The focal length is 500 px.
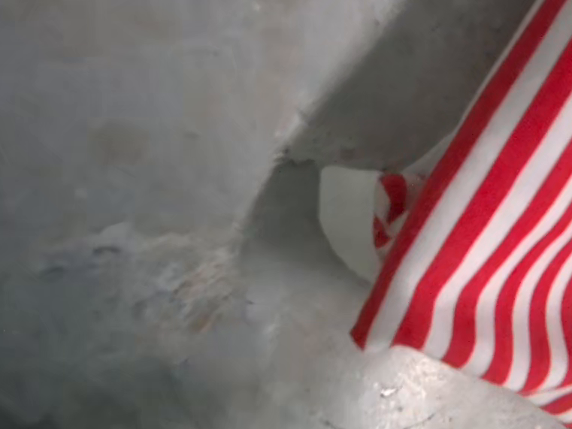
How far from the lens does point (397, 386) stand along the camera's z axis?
122mm

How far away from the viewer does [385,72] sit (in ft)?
0.338

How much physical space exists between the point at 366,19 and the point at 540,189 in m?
0.046

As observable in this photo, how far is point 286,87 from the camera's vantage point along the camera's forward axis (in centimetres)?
10.3

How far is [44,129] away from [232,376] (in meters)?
0.056

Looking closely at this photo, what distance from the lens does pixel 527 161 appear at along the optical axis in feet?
0.288

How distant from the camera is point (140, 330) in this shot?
113 mm

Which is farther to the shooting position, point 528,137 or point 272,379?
point 272,379

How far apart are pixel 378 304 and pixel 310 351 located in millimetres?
27

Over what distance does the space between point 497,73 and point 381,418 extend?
82 mm

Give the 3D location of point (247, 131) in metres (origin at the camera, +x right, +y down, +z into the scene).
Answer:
(-0.006, -0.015, 0.104)

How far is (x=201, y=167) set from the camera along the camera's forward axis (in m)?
0.106

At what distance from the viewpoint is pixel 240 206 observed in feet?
0.354

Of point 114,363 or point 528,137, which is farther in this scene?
point 114,363

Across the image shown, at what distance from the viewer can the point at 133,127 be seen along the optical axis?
4.07 inches

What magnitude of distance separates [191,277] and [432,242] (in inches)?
1.93

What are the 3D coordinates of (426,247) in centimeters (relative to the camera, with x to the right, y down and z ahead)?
(2.7, 0.6, 9.3)

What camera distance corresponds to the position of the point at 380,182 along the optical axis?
0.348 feet

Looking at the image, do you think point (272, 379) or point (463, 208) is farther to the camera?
point (272, 379)

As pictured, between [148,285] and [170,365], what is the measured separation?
0.017 metres

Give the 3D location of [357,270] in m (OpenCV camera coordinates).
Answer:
(0.016, 0.012, 0.112)
